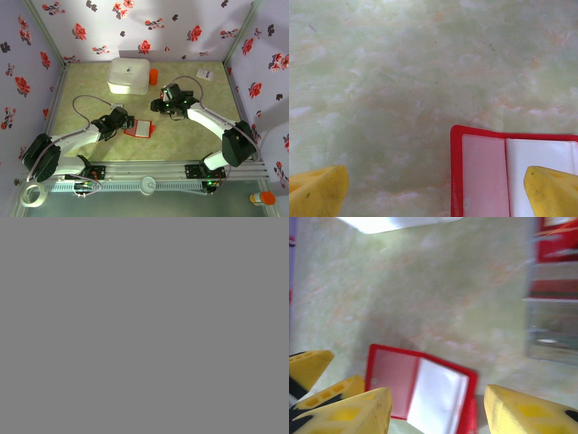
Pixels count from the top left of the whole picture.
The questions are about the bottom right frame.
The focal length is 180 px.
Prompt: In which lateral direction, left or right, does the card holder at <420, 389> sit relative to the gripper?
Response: left

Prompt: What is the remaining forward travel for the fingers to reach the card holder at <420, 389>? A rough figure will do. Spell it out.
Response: eleven centimetres

